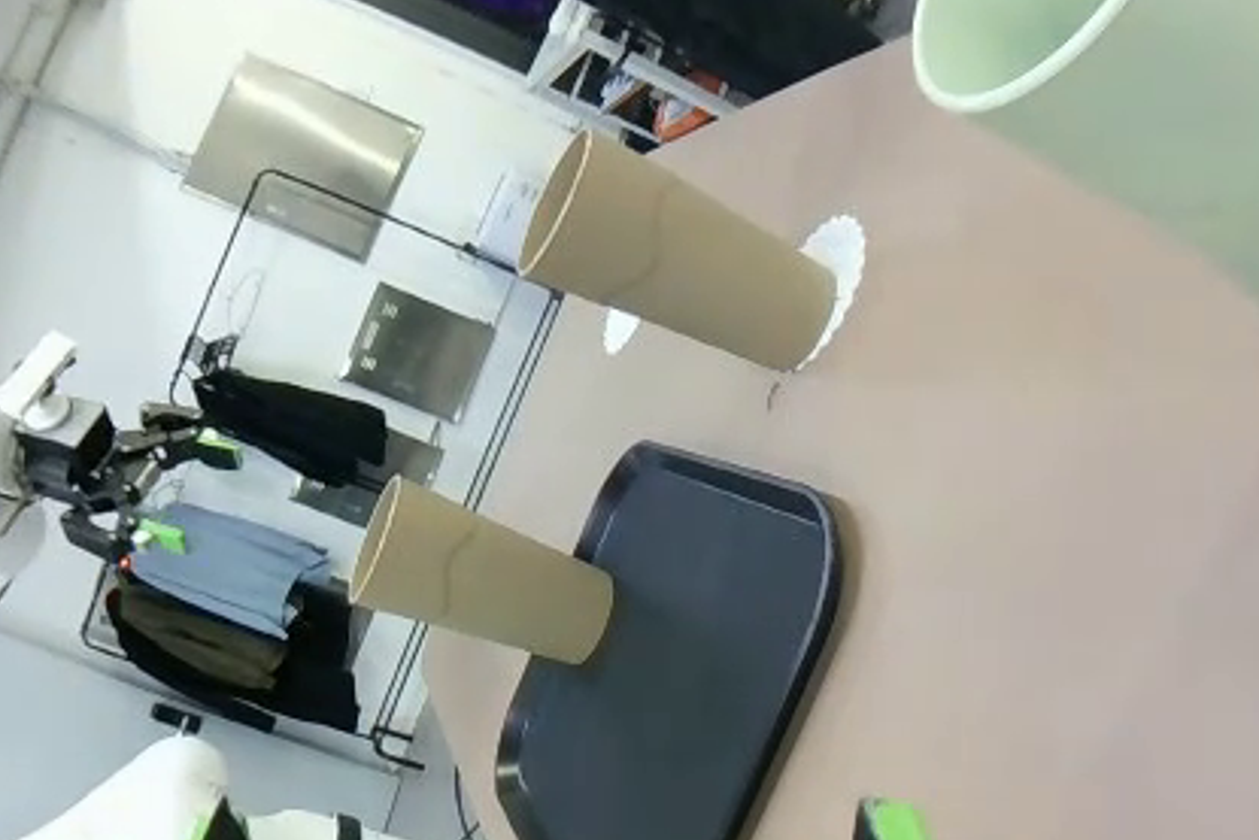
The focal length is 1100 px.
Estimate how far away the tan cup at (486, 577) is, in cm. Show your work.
Physical span ≈ 7.0 cm
Edge pixels: (466, 631), (506, 526)
Apparent span = √((506 − 466)² + (631 − 526)²) = 112 px
Distance from the camera = focal length × physical span ÷ apparent span = 1100 × 7.0 ÷ 112 = 68.8 cm
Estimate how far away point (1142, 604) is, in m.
0.299
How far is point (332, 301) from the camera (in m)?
4.165
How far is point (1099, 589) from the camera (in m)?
0.319
